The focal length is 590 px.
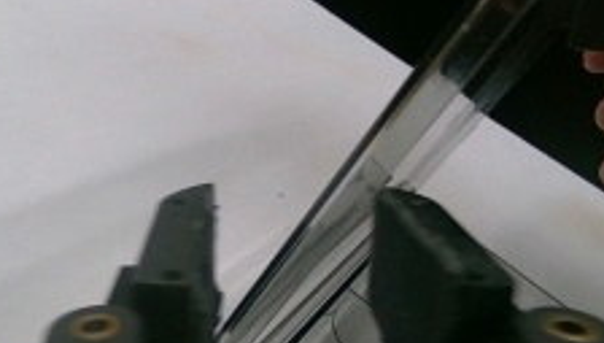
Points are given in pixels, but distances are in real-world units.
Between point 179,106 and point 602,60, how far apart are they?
0.20 metres

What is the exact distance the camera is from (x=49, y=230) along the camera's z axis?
21.1 cm

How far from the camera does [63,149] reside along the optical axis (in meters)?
0.25

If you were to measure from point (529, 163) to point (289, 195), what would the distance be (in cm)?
30.0

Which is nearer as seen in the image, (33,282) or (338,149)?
(33,282)

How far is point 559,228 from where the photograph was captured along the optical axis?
446mm

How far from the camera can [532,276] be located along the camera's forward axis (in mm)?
364

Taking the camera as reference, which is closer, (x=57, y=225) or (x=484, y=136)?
(x=57, y=225)

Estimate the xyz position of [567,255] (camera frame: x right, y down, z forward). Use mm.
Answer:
(178, 58, 414)

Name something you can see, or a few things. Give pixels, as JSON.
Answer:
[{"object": "lid", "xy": [457, 52]}]

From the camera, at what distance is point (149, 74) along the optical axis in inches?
13.58

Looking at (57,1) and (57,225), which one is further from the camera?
(57,1)

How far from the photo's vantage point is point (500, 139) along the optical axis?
0.55m

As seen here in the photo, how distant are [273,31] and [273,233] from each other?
0.883 ft

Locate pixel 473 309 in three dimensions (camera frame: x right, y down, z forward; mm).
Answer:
(20, 16, 69)

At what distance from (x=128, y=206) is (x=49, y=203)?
0.03m

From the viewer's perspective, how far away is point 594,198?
0.54 m

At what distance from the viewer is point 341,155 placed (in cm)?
37.6
